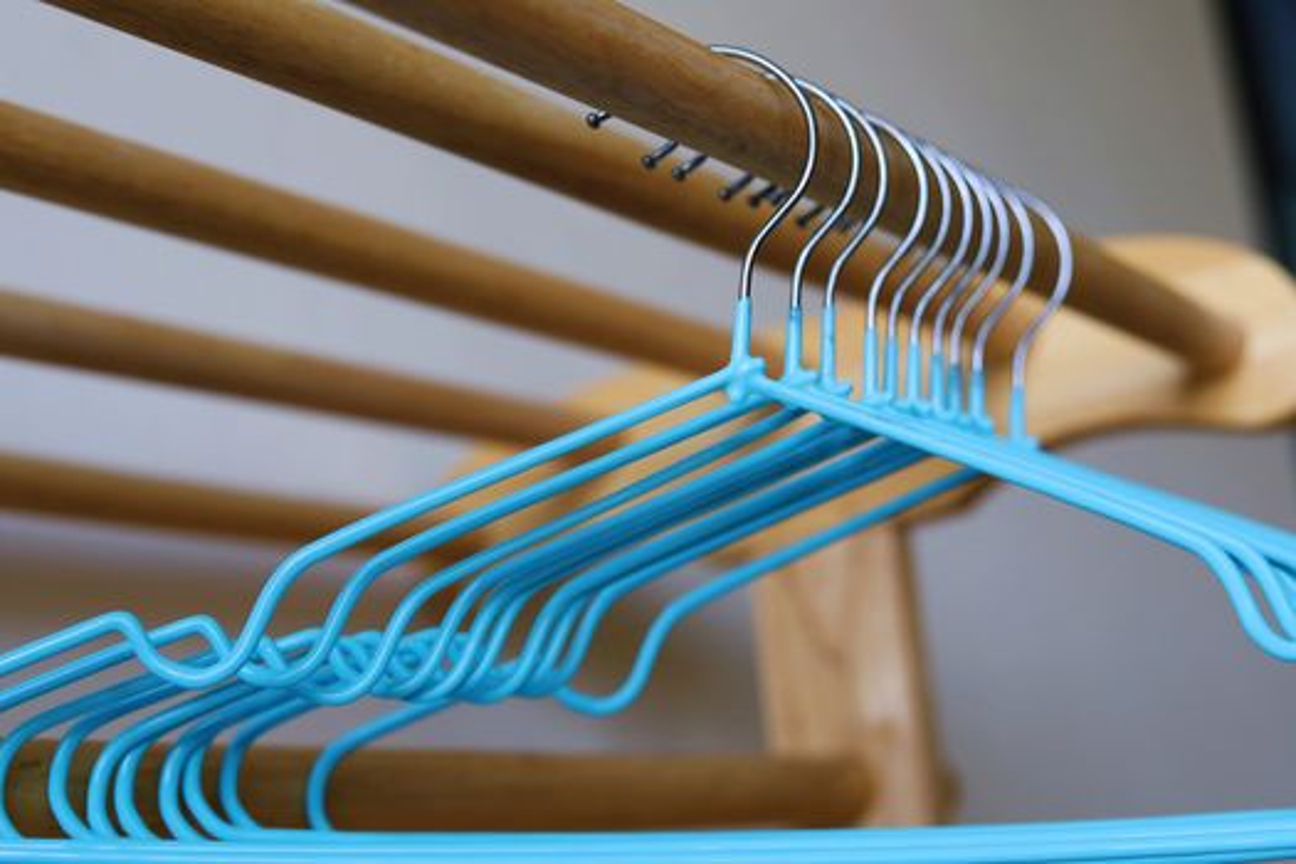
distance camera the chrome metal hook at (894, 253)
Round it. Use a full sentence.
Relative to the camera, the chrome metal hook at (894, 253) sits at a depth of 101cm.

